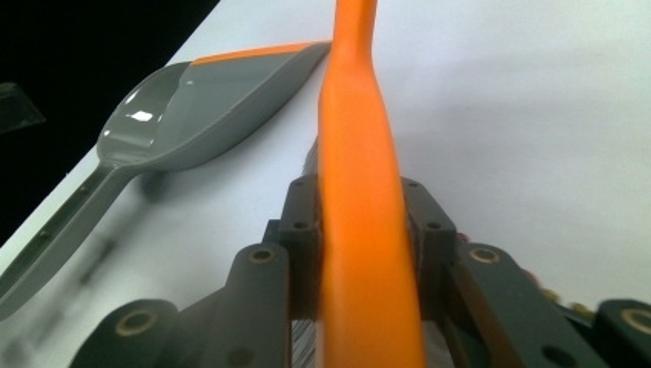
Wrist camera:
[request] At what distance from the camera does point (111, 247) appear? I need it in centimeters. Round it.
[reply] 23 cm
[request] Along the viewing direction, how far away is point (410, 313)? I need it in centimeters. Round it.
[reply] 7 cm
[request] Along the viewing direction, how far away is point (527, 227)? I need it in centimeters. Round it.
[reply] 11 cm
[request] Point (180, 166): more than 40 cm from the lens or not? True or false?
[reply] false
